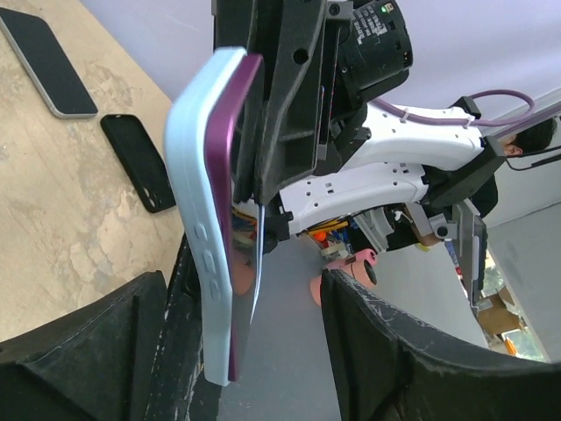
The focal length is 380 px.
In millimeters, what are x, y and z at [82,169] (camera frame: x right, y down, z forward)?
(-238, -49, 442)

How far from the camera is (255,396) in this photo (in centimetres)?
52.9

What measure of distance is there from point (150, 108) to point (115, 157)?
0.154 metres

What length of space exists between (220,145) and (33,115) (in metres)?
0.421

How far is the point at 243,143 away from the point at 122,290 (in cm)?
7.7

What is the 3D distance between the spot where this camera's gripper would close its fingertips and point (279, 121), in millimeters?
71

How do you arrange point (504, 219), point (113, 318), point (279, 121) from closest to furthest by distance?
point (113, 318) < point (279, 121) < point (504, 219)

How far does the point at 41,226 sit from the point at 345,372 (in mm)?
365

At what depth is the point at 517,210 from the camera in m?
3.106

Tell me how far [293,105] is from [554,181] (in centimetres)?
341.9

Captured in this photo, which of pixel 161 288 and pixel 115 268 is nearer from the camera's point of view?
pixel 161 288

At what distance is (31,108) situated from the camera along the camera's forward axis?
1.365ft

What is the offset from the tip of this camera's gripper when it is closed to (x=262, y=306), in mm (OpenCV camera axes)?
(-17, 139, 501)

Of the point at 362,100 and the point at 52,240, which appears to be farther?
the point at 52,240

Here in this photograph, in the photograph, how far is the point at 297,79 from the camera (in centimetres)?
17.8

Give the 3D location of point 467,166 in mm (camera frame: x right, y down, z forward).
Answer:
(226, -53, 464)

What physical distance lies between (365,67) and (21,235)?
13.44 inches

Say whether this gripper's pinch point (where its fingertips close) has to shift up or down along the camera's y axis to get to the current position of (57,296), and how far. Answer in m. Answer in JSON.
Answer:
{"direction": "down", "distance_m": 0.056}

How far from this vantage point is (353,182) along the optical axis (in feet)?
1.676

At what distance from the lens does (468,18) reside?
63.0 centimetres

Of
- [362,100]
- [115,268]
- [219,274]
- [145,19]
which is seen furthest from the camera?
[145,19]

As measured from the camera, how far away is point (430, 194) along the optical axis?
517mm

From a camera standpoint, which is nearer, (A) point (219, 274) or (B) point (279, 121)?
(A) point (219, 274)

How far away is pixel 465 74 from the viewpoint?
69.9 centimetres

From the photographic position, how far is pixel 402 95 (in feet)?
2.372

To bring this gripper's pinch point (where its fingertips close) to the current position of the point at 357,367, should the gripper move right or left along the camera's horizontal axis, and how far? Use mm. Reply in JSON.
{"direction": "right", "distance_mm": 35}

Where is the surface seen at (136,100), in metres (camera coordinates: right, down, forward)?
(-0.232, -0.177, 0.596)
